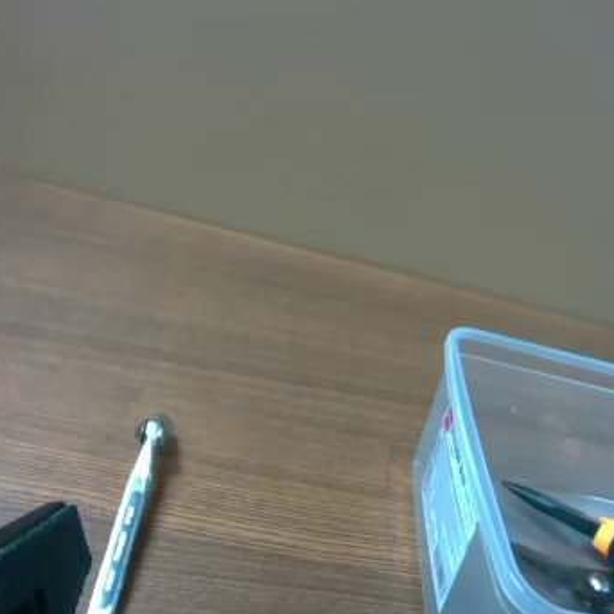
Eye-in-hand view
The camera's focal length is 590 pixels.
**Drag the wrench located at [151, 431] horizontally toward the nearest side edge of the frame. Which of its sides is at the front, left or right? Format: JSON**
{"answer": "left"}

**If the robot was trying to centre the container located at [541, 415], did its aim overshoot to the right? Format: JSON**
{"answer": "no"}

